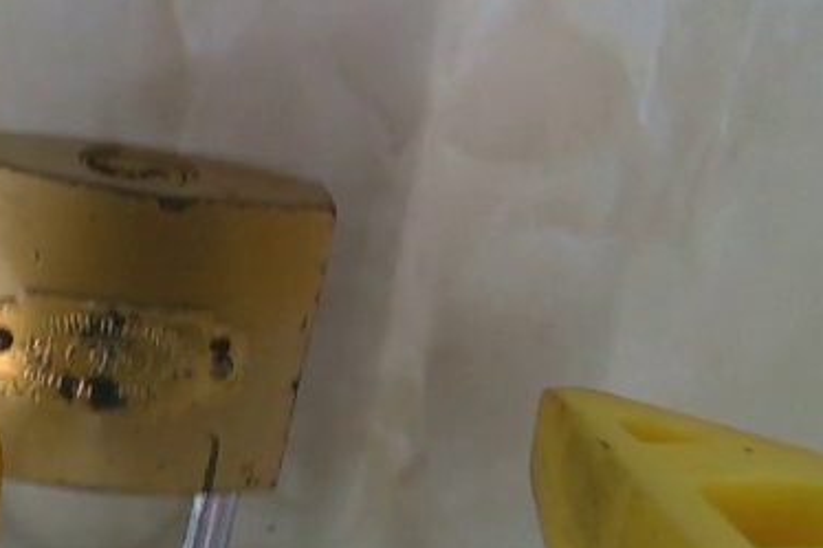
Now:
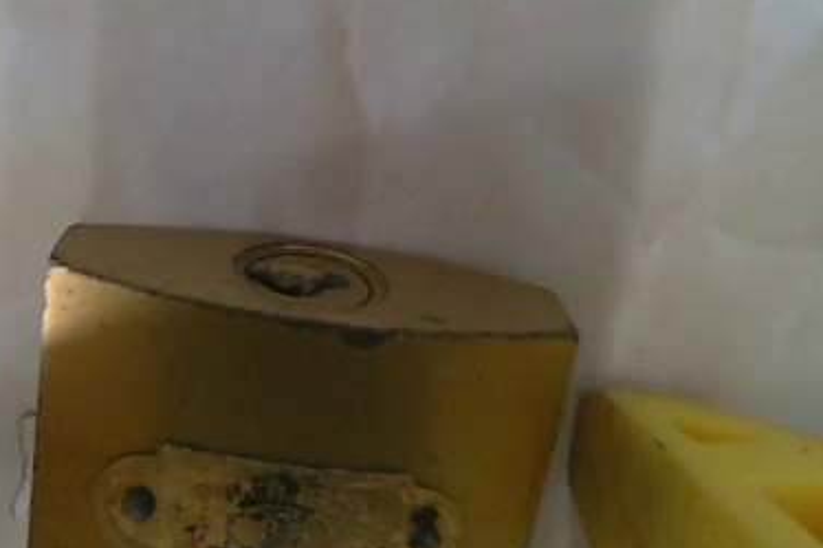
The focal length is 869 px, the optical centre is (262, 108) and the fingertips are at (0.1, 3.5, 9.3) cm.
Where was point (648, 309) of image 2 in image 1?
[396, 203]
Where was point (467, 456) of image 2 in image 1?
[253, 299]
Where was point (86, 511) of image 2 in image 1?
out of view
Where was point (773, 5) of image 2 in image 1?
out of view
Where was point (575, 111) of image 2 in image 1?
[342, 50]
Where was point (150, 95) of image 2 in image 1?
[17, 27]
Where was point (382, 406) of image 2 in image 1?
[188, 257]
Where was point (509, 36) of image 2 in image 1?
out of view
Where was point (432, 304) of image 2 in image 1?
[229, 186]
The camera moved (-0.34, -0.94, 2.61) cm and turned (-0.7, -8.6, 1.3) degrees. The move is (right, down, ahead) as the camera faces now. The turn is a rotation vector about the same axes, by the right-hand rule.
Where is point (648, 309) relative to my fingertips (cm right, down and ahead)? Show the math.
In image 1: (396, 203)
Lens distortion: small
Without the rotation = (396, 203) rotated by (0.7, 8.6, -1.3) degrees = (536, 191)
Shift in y = 191 - 309 = -118 px
Pixels from centre = 191 - 108 = 83 px
Depth = (focal length · move down - pixels from centre · move ahead) / shift = (869 · (-0.94) - 83 · 2.61) / (-118) = (-816.86 - 216.63) / (-118) = -1033.49 / (-118) = 8.8 cm
Right of the camera = (x - centre x) · depth / focal length = (648 - 262) · 8.8 / 869 = 3.9 cm
Down from the camera = (y - centre y) · depth / focal length = (309 - 108) · 8.8 / 869 = 2.0 cm
Offset = (right, down, depth) - fingertips = (3.9, 2.0, 8.8) - (0.1, 3.5, 9.3) = (3.8, -1.5, -0.5) cm
Is that point where the fingertips would close? maybe
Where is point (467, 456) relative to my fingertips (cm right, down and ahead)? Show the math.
In image 1: (253, 299)
Lens distortion: small
Without the rotation = (253, 299) rotated by (0.7, 8.6, -1.3) degrees = (388, 288)
Shift in y = 288 - 456 = -168 px
Pixels from centre = 288 - 108 = 180 px
Depth = (focal length · move down - pixels from centre · move ahead) / shift = (869 · (-0.94) - 180 · 2.61) / (-168) = (-816.86 - 469.8) / (-168) = -1286.66 / (-168) = 7.7 cm
Right of the camera = (x - centre x) · depth / focal length = (467 - 262) · 7.7 / 869 = 1.8 cm
Down from the camera = (y - centre y) · depth / focal length = (456 - 108) · 7.7 / 869 = 3.1 cm
Offset = (right, down, depth) - fingertips = (1.8, 3.1, 7.7) - (0.1, 3.5, 9.3) = (1.7, -0.4, -1.6) cm
Is that point where the fingertips would close? maybe
